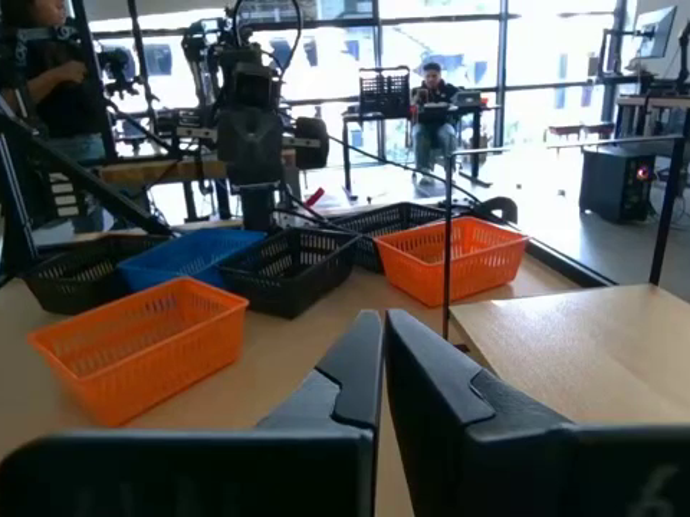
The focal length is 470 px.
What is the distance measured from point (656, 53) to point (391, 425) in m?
4.159

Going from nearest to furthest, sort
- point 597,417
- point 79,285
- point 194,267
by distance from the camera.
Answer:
point 597,417
point 79,285
point 194,267

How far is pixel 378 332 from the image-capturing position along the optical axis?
0.300 feet

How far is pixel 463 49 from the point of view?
3439mm

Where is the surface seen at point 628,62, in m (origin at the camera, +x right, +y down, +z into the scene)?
(2.203, -1.522, 3.607)

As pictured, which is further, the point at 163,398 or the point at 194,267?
the point at 194,267

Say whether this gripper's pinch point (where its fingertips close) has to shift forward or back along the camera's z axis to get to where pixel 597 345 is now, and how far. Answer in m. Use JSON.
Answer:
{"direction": "forward", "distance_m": 0.237}

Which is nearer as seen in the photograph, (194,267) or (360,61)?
(194,267)

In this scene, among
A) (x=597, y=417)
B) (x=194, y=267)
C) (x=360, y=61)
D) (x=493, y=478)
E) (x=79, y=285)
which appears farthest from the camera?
(x=360, y=61)

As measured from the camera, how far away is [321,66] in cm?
316.9

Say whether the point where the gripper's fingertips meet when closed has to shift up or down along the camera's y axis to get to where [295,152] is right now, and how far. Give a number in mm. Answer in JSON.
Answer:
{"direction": "up", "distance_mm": 152}

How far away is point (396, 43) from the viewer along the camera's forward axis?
329.6 cm

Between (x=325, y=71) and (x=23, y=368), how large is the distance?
10.070ft

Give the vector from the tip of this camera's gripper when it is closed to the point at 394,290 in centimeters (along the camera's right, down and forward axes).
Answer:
(4.8, 1.9, 45.3)

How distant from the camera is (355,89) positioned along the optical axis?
10.709 ft

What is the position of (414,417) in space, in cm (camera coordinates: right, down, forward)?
(1.2, 2.7, 8.0)

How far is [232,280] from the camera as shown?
52.8cm

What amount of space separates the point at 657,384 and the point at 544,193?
3.602 metres

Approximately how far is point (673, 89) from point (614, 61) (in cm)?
50.9

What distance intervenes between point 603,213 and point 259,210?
10.321 ft

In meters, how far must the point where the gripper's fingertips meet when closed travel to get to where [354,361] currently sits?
0.033

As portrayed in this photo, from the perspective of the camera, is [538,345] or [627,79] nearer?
[538,345]

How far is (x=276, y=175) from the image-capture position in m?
0.575

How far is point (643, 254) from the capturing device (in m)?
2.525

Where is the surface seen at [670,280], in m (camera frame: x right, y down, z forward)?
(1.557, 0.106, 2.216)

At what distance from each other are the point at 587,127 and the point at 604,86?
0.348 m

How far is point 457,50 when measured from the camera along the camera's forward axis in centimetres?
343.3
